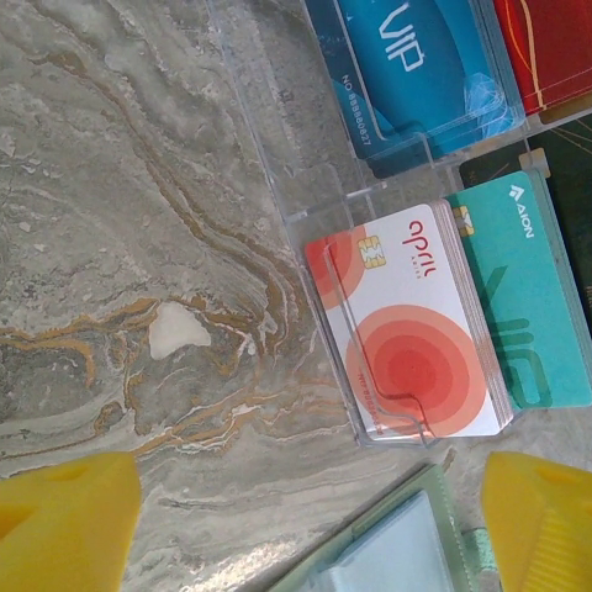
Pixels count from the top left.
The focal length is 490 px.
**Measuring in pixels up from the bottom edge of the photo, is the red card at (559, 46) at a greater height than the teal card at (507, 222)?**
yes

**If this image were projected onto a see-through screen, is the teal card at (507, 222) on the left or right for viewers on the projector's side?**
right

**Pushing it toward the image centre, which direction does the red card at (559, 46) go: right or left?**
left

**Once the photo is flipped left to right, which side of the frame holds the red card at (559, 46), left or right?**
left

